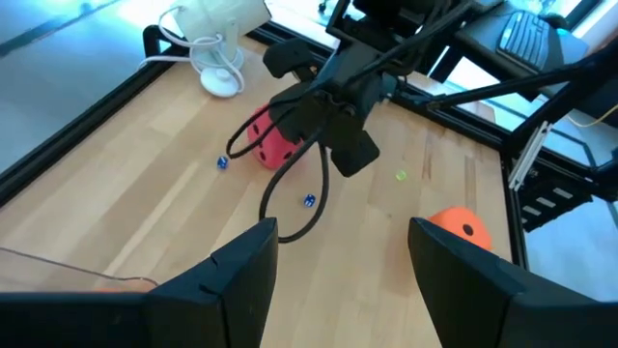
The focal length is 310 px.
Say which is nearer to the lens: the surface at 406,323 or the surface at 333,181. The surface at 406,323
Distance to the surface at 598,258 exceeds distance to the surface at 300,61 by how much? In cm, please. Approx. 141 cm
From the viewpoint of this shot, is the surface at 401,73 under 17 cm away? No
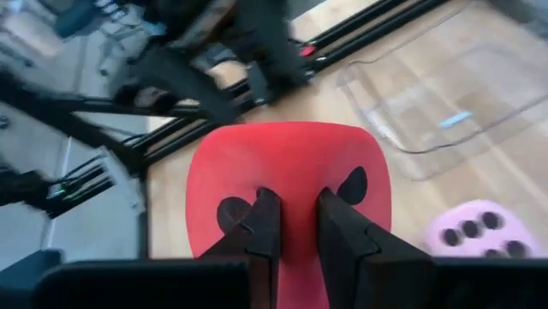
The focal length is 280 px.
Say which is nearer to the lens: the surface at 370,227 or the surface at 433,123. The surface at 370,227
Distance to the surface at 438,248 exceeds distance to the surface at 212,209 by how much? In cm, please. Approx. 14 cm
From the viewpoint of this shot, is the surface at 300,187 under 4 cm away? No
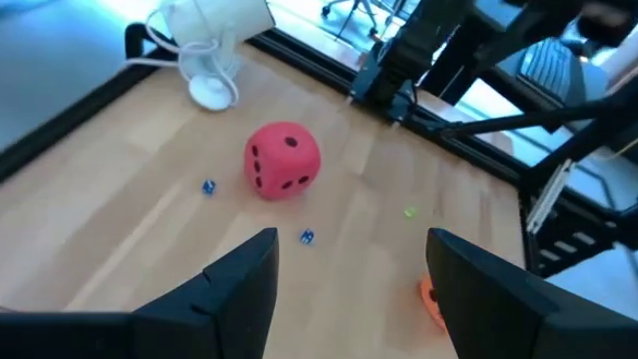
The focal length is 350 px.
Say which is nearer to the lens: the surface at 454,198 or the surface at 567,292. The surface at 567,292
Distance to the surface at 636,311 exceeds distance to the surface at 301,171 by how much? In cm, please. Approx. 142 cm
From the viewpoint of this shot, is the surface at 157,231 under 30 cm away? No
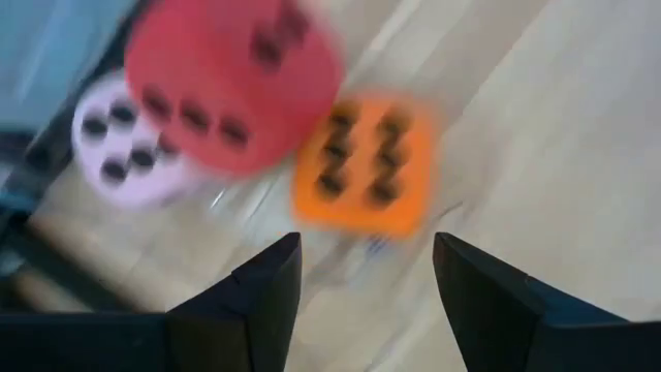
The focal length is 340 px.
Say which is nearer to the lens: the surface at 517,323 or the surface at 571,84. The surface at 517,323
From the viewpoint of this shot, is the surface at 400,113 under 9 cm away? No
